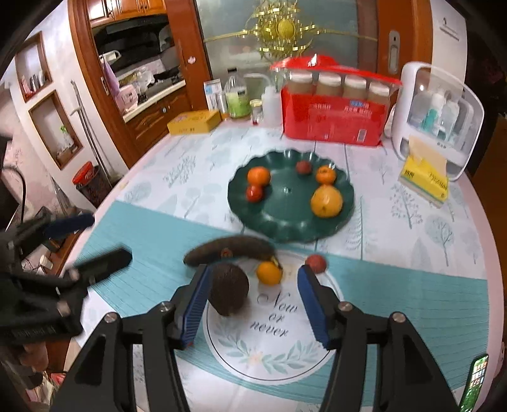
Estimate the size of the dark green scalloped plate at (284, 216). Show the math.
Actual size ≈ 23.9 cm
Opposite edges: (227, 195), (354, 196)
Size in pixels = √((354 − 227)² + (196 − 195)²) = 127 px
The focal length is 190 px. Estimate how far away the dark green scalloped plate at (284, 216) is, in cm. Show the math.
Distance from the camera = focal length × actual size ÷ size in pixels = 190 × 23.9 ÷ 127 = 35.8 cm
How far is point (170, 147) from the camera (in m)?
0.576
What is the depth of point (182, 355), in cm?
21.6
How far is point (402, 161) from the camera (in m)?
0.412
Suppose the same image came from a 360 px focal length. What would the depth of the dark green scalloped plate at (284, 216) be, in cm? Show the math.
Distance from the camera = focal length × actual size ÷ size in pixels = 360 × 23.9 ÷ 127 = 67.7 cm
